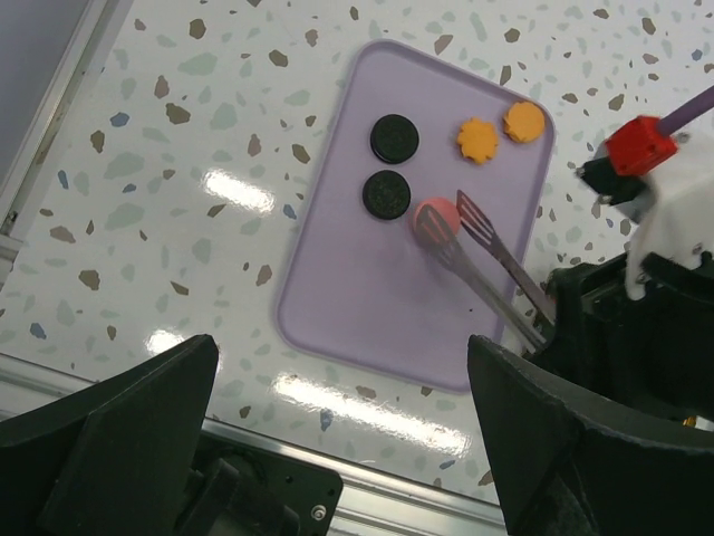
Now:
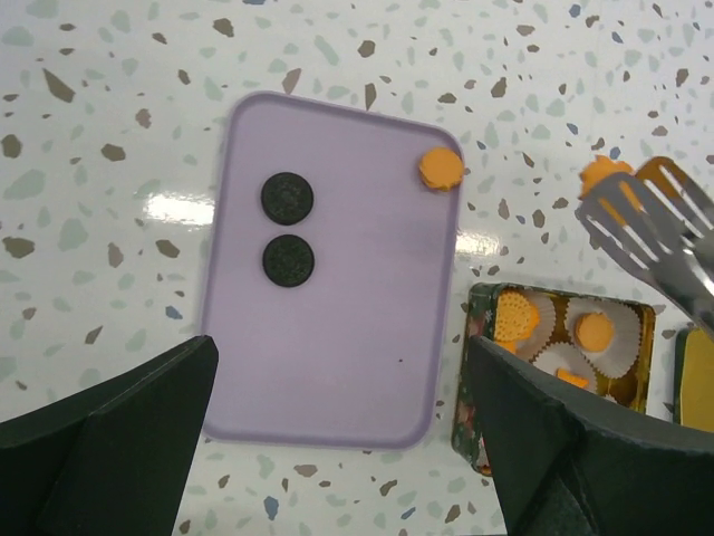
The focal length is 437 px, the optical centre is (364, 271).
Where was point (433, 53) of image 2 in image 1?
[567, 55]
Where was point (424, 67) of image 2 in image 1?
[556, 65]
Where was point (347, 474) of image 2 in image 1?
[402, 408]
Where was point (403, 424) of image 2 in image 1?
[463, 377]
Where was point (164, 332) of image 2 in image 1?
[277, 227]
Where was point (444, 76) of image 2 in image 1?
[572, 78]
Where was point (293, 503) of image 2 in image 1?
[347, 420]
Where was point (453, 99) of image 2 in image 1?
[575, 100]
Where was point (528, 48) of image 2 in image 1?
[648, 75]
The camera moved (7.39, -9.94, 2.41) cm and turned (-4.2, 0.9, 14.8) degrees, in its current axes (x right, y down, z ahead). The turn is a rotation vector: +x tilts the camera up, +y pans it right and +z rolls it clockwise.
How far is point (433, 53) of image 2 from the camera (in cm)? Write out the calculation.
Same point in image 1: (567, 55)
Lens distortion: small
With the camera's turn undone = (567, 55) rotated by (4.2, -0.9, -14.8) degrees = (499, -31)
Disparity in y = -31 − 53 = -84 px
Pixels from centre = -31 − 271 = -302 px
Depth = (focal length × move down − pixels from centre × move ahead) ÷ disparity = (437 × (-9.94) − (-302) × 2.41) ÷ (-84) = (-4343.78 − (-727.82)) ÷ (-84) = -3615.96 ÷ (-84) = 43.0 cm
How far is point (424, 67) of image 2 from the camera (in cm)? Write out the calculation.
Same point in image 1: (556, 65)
Lens distortion: small
With the camera's turn undone = (556, 65) rotated by (4.2, -0.9, -14.8) degrees = (491, -18)
Disparity in y = -18 − 67 = -85 px
Pixels from centre = -18 − 271 = -289 px
Depth = (focal length × move down − pixels from centre × move ahead) ÷ disparity = (437 × (-9.94) − (-289) × 2.41) ÷ (-85) = (-4343.78 − (-696.49)) ÷ (-85) = -3647.29 ÷ (-85) = 42.9 cm
